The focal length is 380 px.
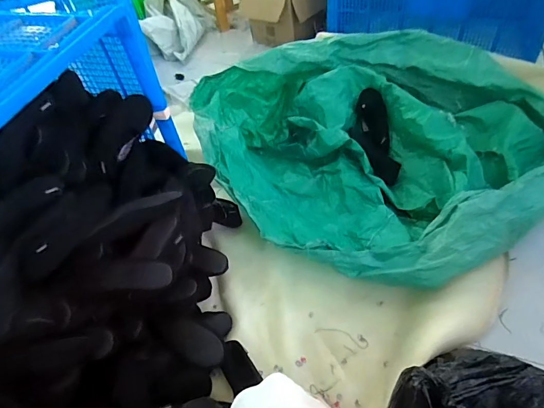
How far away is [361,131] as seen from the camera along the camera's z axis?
1.401m

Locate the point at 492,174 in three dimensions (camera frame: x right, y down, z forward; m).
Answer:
(0.768, -0.102, 1.255)

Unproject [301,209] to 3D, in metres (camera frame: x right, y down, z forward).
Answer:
(0.106, 0.024, 1.295)

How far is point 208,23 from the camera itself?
2387 millimetres

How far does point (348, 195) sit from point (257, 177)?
1.046ft

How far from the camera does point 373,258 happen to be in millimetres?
1008

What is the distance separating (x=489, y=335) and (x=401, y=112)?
790mm

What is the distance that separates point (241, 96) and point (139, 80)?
0.556 m

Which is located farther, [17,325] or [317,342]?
[317,342]

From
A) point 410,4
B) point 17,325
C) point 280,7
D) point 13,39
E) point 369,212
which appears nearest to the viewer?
point 17,325

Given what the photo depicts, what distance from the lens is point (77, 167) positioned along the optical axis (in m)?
0.914

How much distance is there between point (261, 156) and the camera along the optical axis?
148.5 cm

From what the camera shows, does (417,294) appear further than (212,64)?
No

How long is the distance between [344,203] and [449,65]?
0.706 m

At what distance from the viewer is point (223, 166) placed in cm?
127.7

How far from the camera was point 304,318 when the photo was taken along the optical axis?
1.041 meters

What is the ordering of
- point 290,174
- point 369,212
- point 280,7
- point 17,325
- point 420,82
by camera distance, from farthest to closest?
1. point 280,7
2. point 420,82
3. point 290,174
4. point 369,212
5. point 17,325

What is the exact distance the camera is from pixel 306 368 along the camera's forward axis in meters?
0.942

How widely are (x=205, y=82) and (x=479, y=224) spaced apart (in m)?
1.090

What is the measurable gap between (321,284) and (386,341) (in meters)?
0.255

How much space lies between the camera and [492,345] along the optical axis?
36.90 inches

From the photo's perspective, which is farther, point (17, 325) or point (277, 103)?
point (277, 103)

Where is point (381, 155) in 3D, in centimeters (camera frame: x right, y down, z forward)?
(39.8, -17.1, 134.9)
